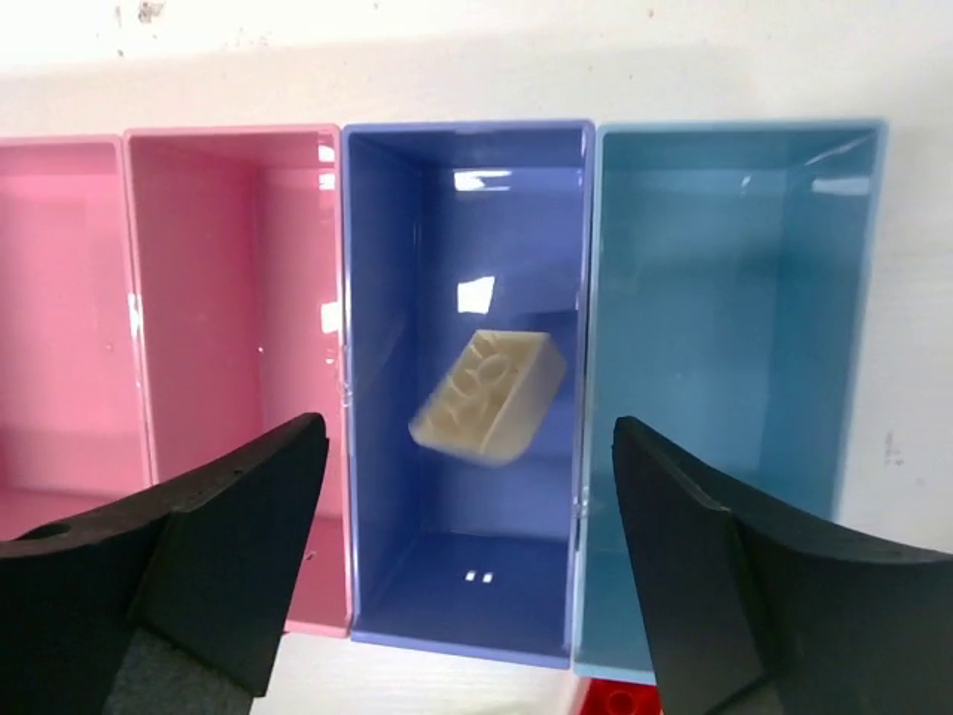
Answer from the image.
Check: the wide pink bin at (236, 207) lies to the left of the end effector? yep
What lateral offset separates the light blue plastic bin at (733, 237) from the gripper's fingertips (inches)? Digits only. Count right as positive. 4
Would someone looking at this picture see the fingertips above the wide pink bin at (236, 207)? nope
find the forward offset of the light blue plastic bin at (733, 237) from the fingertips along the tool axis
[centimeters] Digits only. 10
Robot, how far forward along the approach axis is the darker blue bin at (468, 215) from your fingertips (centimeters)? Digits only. 11
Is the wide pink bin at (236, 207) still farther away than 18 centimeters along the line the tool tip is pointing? nope
